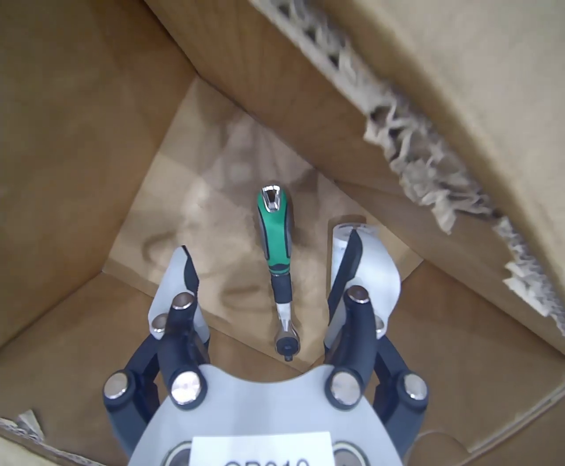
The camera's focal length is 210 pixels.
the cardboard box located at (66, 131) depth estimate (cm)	8.7
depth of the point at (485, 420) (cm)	12.8
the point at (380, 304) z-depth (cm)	7.9
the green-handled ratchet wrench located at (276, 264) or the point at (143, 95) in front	point at (143, 95)
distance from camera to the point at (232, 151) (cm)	19.0
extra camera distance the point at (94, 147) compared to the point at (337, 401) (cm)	5.6
